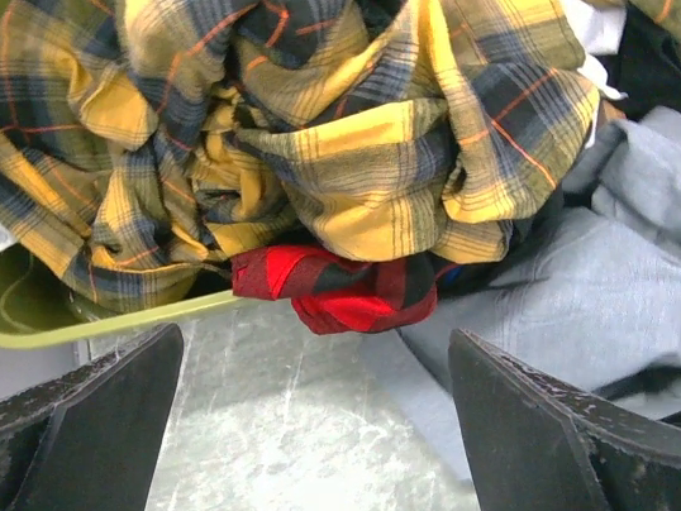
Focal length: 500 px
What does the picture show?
It shows a robot gripper in front of a heap of plaid and plain fabrics hanging over the rim of a container.
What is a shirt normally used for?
A shirt is worn to cover the upper body.
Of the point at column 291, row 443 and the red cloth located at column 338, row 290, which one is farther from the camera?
the point at column 291, row 443
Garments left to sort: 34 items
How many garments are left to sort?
There are 34 items left to sort.
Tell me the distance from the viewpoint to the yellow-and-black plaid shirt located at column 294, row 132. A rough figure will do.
21 cm
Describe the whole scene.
A pile of clothing or fabric, including yellow-and-dark plaid, red-and-black and grey pieces, spills over the edge of a green container. Below it is a scuffed grey surface, and two dark gripper fingers reach in from the bottom corners.
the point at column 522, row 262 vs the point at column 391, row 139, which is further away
the point at column 522, row 262
